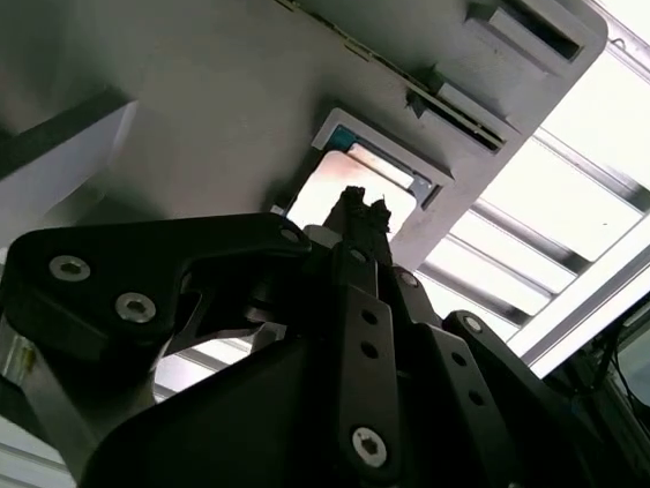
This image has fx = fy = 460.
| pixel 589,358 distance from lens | 110 centimeters |
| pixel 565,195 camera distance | 21 centimeters |
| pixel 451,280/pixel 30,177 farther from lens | pixel 451,280 |
